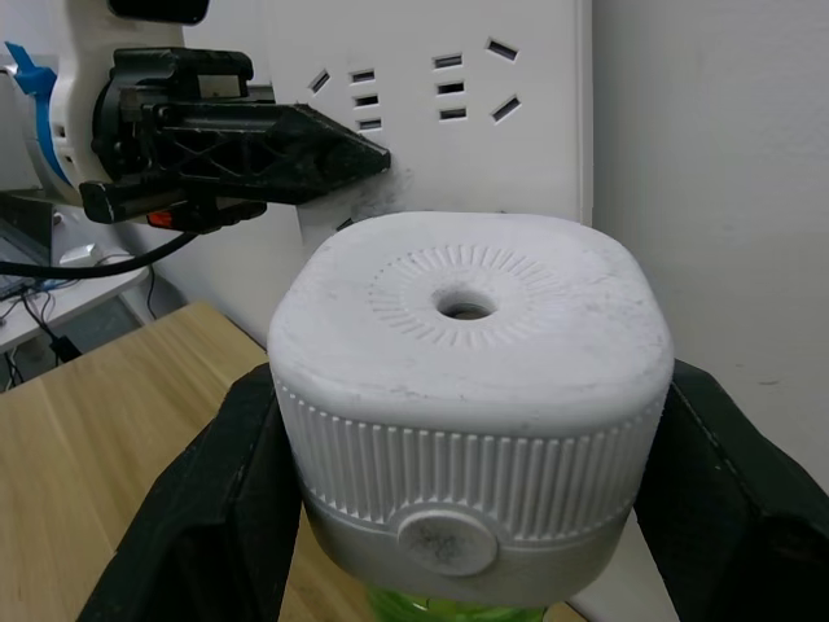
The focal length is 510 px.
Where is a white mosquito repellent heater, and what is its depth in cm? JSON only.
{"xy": [466, 375], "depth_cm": 6.1}
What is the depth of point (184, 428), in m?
0.494
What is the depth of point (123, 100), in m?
0.152
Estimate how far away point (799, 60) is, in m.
0.114
